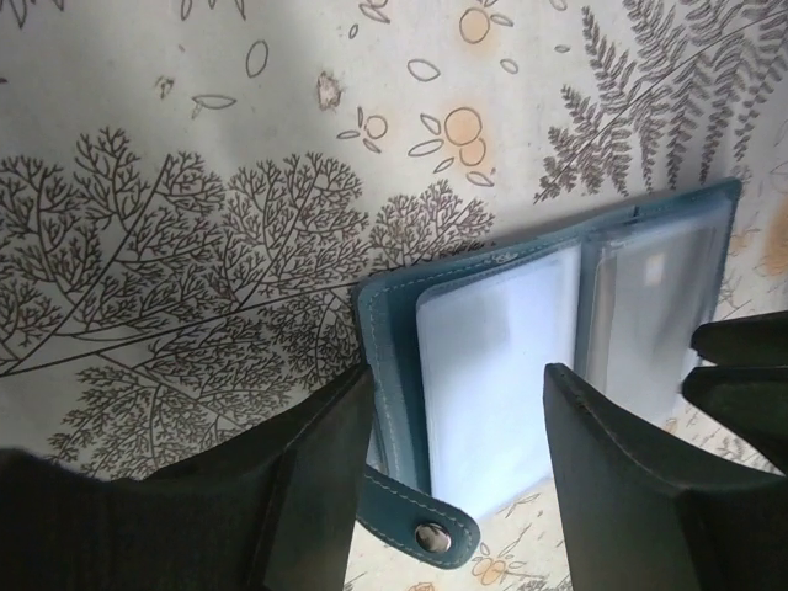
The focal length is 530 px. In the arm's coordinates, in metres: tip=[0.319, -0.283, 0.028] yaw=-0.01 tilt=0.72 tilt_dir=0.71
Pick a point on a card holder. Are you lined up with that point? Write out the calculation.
Card holder: pixel (477, 314)
Going straight down, the gripper lands at: (442, 354)
Error right in the picture: about 0.012 m
Error up in the picture: about 0.009 m
Picture right, in the arm's axes = (cos(yaw), sin(yaw)) = (cos(-0.01), sin(-0.01)) = (1.000, -0.010)
Picture up, in the arm's axes = (-sin(yaw), cos(yaw)) = (0.010, 1.000)
Move = error right * picture right + error up * picture up = 0.012 * (1.000, -0.010) + 0.009 * (0.010, 1.000) = (0.012, 0.009) m
Target = tip + move = (0.319, -0.283) + (0.012, 0.009) = (0.331, -0.274) m
Distance to move = sqrt(0.012^2 + 0.009^2) = 0.015 m
Lined up (within 0.02 m)? 0.015 < 0.02, so yes
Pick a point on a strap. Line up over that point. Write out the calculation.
Strap: pixel (400, 510)
Going straight down, the gripper lands at: (442, 354)
Error right in the picture: about -0.031 m
Error up in the picture: about -0.016 m
Picture right, in the arm's axes = (cos(yaw), sin(yaw)) = (cos(-0.01), sin(-0.01)) = (1.000, -0.010)
Picture up, in the arm's axes = (-sin(yaw), cos(yaw)) = (0.010, 1.000)
Move = error right * picture right + error up * picture up = -0.031 * (1.000, -0.010) + (-0.016) * (0.010, 1.000) = (-0.031, -0.016) m
Target = tip + move = (0.319, -0.283) + (-0.031, -0.016) = (0.288, -0.299) m
Distance to move = sqrt((-0.031)^2 + (-0.016)^2) = 0.035 m
Lined up before moving (within 0.02 m)? 0.035 >= 0.02, so no
